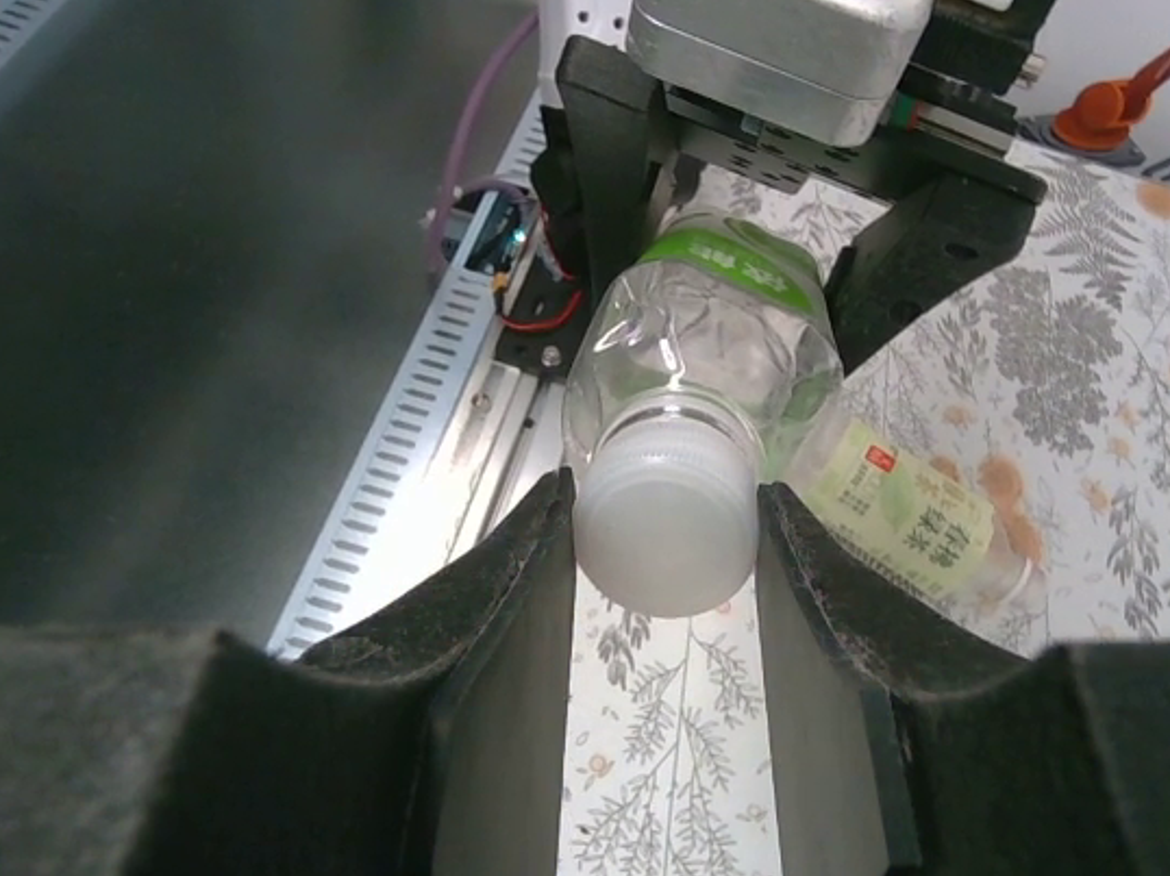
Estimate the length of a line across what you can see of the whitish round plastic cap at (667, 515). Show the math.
Real size ~ 3.8 cm
Opposite edges: (667, 398), (667, 616)
Apparent size = 616 - 398 = 218 px
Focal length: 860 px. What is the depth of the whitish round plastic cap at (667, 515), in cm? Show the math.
Depth = focal length * real size / apparent size = 860 * 3.8 / 218 = 15.0 cm
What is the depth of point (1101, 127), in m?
0.769
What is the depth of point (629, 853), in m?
0.415
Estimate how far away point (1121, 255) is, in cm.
67.2
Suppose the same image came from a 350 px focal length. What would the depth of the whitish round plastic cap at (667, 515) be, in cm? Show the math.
Depth = focal length * real size / apparent size = 350 * 3.8 / 218 = 6.1 cm
